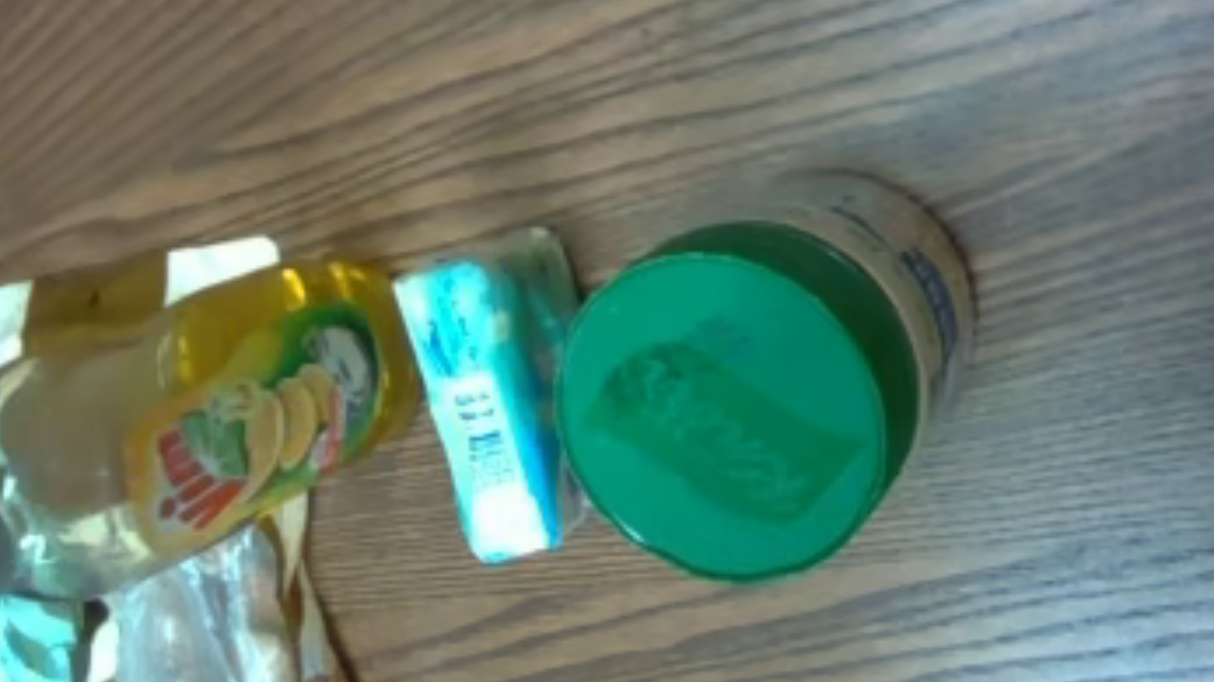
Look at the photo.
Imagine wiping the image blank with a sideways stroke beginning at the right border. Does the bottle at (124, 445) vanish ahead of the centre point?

no

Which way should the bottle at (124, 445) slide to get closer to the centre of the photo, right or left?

right

